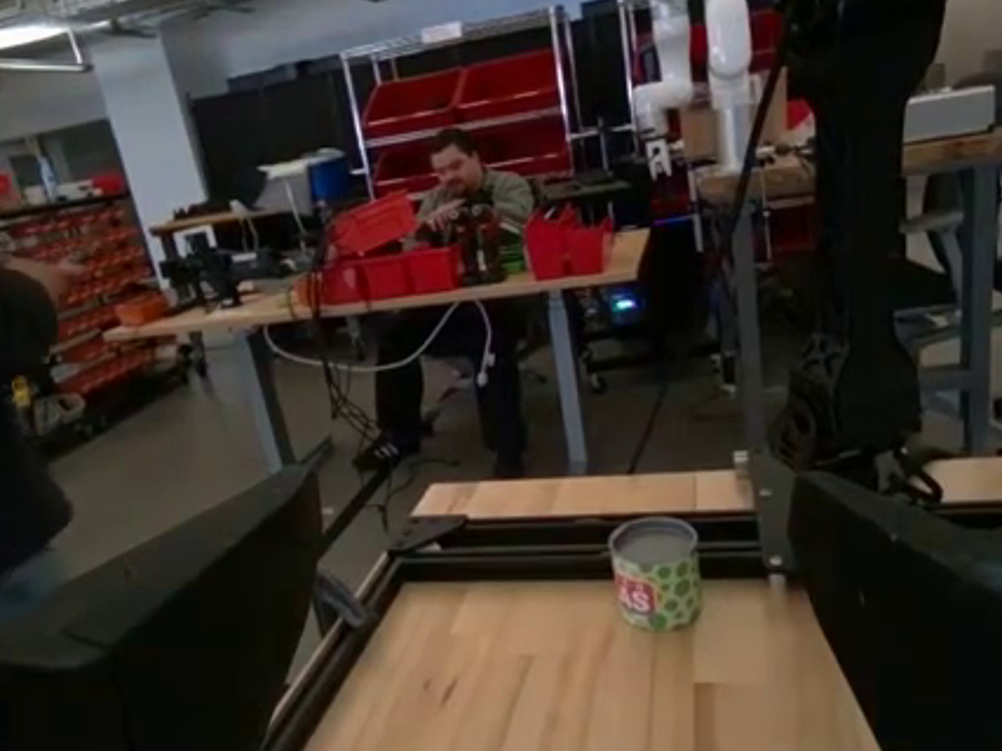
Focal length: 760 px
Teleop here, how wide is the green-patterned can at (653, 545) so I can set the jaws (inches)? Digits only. 2.3
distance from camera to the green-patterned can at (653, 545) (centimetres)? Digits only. 56.7
